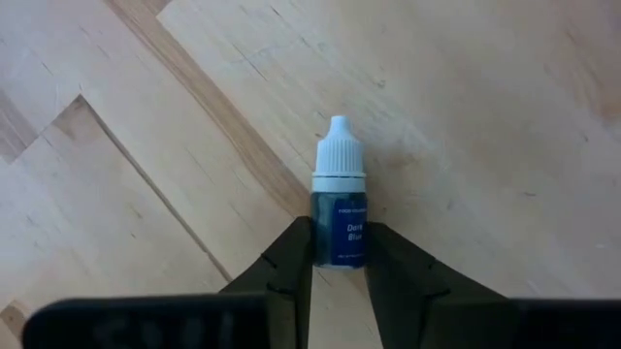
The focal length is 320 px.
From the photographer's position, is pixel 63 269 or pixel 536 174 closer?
pixel 536 174

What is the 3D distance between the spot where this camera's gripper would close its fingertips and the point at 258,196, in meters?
0.034

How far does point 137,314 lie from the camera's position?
3.5cm

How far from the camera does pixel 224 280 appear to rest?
0.119 metres

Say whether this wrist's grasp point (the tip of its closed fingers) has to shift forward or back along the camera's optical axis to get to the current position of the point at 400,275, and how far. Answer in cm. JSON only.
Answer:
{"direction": "back", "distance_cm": 3.5}

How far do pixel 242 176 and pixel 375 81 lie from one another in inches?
2.36

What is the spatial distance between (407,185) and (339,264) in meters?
0.038

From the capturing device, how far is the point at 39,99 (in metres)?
0.130

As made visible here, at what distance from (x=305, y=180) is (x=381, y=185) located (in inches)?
1.09

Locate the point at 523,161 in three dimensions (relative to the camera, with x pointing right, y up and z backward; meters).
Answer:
(0.072, 0.005, -0.106)

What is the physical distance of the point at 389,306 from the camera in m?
0.082

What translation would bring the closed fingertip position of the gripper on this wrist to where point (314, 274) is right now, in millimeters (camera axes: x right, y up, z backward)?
(-10, -16, -5)

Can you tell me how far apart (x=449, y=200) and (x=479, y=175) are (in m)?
0.013

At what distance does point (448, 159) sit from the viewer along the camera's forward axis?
10.9 centimetres

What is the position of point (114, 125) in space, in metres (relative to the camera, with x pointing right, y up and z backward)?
(-0.080, 0.021, -0.126)

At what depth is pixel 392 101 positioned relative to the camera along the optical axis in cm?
11.2

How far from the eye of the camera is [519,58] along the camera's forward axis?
10.7 cm

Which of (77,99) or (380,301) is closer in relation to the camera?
(380,301)

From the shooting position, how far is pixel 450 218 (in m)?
0.109

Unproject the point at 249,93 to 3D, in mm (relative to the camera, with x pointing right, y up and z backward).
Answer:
(-24, 32, -119)

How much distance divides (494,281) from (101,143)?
15.7cm

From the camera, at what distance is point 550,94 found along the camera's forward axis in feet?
0.346

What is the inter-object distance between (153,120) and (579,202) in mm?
156

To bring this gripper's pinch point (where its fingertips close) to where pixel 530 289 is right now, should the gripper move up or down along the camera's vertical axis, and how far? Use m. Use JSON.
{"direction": "down", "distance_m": 0.019}
